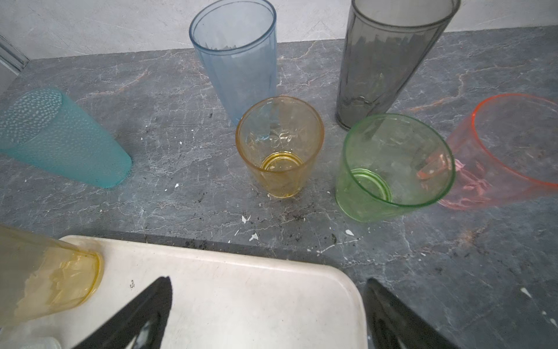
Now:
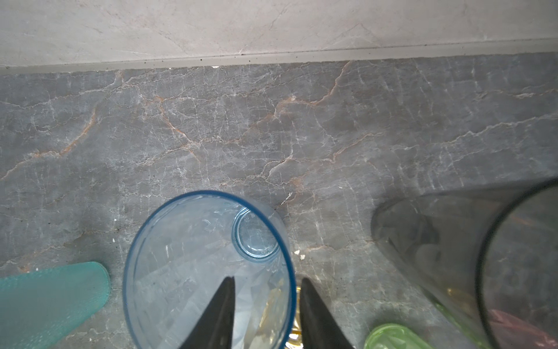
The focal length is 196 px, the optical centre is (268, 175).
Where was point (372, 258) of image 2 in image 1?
[337, 133]
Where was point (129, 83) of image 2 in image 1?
[176, 55]
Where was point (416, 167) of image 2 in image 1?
hidden
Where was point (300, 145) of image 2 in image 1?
[286, 78]
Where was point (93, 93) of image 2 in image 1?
[149, 60]
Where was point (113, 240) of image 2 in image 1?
[141, 138]
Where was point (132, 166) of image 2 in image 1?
[167, 95]
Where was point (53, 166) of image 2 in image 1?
[106, 99]
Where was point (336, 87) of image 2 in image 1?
[308, 51]
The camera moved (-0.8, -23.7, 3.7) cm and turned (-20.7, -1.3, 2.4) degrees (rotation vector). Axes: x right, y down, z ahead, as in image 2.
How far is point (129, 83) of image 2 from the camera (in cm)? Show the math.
Same point in image 1: (176, 55)
Lens distortion: small, but non-square pixels can throw off triangulation
Estimated depth ≈ 26.8 cm
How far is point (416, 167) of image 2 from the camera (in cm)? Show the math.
Same point in image 1: hidden, so can't triangulate
Estimated depth ≈ 20.6 cm
